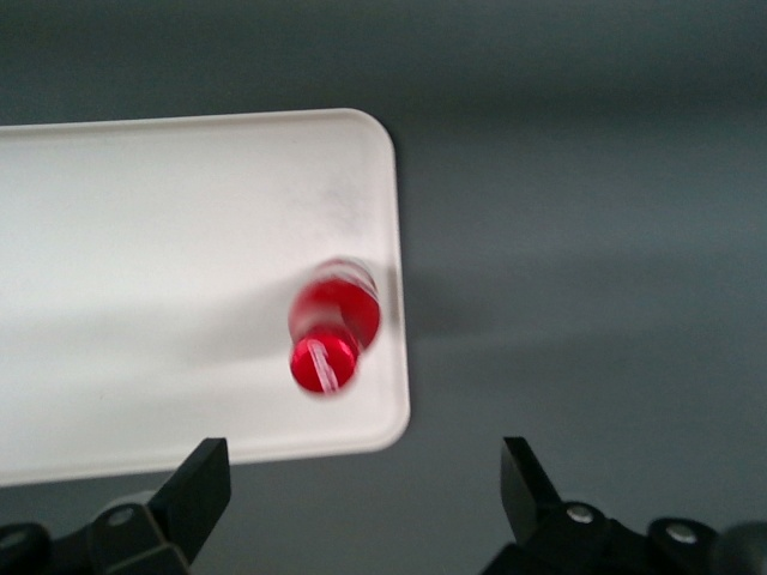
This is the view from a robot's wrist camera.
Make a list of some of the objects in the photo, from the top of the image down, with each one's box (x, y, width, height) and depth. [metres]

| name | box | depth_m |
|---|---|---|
| white tray | [0, 110, 409, 375] | 0.346 |
| red bottle | [289, 259, 92, 135] | 0.210 |

